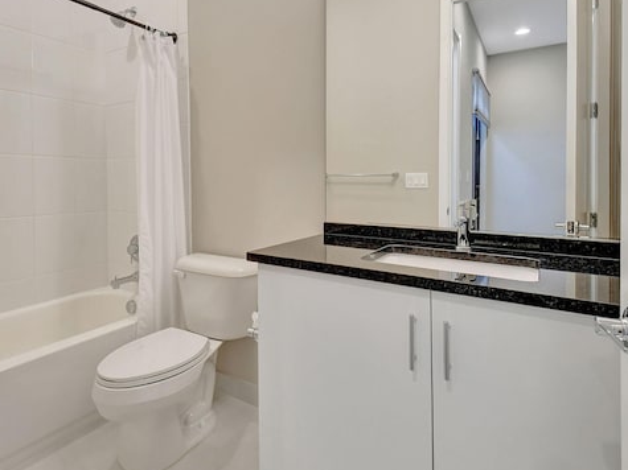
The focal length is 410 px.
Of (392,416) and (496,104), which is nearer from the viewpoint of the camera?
(392,416)

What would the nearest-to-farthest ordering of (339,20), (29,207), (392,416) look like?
(392,416)
(339,20)
(29,207)

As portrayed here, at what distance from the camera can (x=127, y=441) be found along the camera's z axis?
5.23ft

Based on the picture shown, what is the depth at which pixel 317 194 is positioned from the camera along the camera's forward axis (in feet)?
6.04

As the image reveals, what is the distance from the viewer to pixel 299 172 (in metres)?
1.88

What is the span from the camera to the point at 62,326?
226 cm

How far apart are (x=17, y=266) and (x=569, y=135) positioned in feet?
8.37

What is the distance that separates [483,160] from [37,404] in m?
1.97

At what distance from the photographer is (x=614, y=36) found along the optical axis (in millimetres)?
1266

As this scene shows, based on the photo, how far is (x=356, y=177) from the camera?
1.72m

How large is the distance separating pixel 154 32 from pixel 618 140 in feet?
6.49

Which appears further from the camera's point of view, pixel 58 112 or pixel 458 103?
pixel 58 112

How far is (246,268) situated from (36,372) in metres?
0.95

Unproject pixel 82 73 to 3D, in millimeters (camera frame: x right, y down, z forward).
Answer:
(-1417, -992, 2359)

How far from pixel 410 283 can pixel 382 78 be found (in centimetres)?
94

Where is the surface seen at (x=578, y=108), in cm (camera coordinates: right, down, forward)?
(79, -38, 131)

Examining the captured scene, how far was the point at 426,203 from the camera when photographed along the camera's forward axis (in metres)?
1.60

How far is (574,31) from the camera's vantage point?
4.25 ft

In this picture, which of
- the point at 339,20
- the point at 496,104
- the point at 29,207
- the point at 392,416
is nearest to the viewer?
the point at 392,416

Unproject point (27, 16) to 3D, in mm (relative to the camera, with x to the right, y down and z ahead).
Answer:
(-1554, -1186, 2049)

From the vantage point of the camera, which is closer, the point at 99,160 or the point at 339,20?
the point at 339,20

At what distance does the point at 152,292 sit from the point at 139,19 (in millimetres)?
1612

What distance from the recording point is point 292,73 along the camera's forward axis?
1.86 m
